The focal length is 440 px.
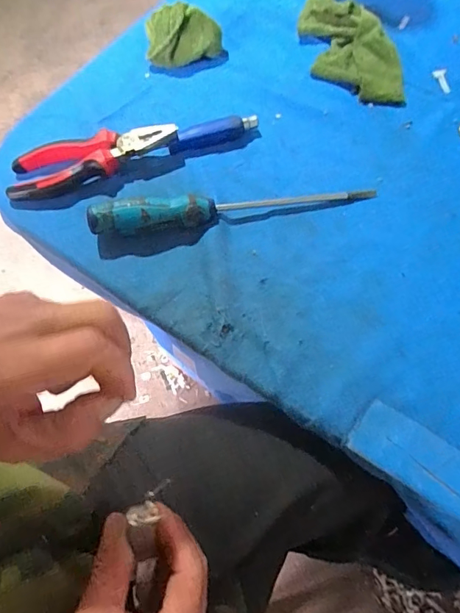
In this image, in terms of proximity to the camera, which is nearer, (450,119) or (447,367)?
(447,367)

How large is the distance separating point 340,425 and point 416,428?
0.052 m

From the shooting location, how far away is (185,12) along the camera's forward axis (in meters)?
0.449

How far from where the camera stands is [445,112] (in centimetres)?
44.0

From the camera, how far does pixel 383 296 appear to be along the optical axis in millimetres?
356

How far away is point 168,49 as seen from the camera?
0.469 metres

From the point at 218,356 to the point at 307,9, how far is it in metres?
0.417

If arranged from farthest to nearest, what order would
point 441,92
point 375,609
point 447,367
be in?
point 375,609, point 441,92, point 447,367

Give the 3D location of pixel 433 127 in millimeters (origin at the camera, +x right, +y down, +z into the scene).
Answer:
(198, -174, 431)

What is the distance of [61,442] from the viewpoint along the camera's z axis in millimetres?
224

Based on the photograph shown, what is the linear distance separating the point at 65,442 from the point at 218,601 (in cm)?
22.9

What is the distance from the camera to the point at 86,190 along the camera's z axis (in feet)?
1.371

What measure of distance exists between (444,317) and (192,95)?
0.334 m

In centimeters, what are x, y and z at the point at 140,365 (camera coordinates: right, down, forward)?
(-20.9, 13.8, 101.0)

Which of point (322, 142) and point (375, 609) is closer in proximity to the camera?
point (322, 142)

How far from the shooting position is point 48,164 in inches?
16.53

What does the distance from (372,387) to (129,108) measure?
1.205ft

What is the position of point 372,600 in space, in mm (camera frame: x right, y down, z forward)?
(259, 537, 795)

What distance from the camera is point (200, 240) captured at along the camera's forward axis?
382 mm

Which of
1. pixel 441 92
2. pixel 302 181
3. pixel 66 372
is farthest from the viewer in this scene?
pixel 441 92

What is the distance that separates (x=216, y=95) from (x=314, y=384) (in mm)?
319

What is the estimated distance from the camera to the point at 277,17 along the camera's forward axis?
20.22 inches

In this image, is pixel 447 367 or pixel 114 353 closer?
pixel 114 353
